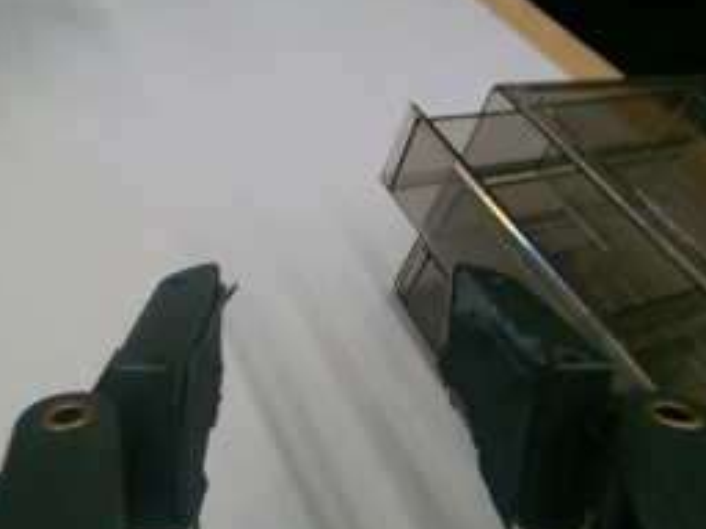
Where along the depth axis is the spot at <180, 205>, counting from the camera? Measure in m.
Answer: 0.270 m.
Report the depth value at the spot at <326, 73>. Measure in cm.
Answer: 38.6 cm or so.
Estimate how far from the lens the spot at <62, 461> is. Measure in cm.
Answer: 5.7 cm.
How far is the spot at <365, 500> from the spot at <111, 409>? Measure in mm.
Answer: I'd say 154 mm.
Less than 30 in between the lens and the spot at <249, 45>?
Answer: yes
